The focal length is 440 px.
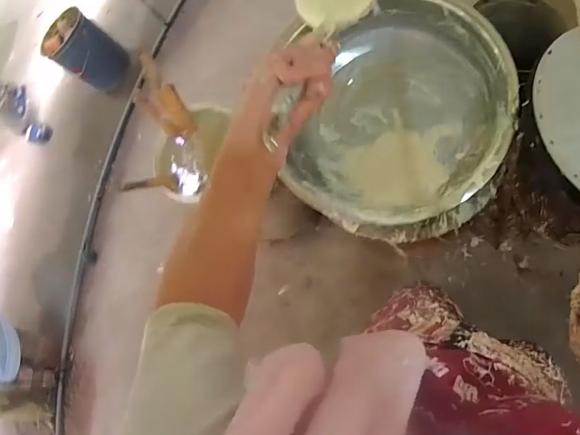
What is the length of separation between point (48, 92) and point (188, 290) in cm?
252.6

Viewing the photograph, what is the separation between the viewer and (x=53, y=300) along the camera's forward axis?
191.4cm

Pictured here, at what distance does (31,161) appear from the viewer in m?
2.144

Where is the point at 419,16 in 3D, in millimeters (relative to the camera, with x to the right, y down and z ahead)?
(266, -459, 890)

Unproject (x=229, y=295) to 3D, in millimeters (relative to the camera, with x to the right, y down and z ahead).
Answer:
(-60, 74, 421)

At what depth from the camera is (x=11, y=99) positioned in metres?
2.327

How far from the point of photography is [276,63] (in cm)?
39.7

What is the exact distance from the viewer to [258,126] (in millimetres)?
390

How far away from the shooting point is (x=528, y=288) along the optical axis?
1.268m

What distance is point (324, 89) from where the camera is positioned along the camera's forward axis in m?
0.401

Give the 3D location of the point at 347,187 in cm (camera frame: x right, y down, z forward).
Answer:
(12.4, -6.4, 94.4)

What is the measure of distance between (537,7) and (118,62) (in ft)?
6.342

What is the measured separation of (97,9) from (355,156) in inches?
86.87

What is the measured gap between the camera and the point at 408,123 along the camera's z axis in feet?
3.090

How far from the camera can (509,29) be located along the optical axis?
3.865 ft
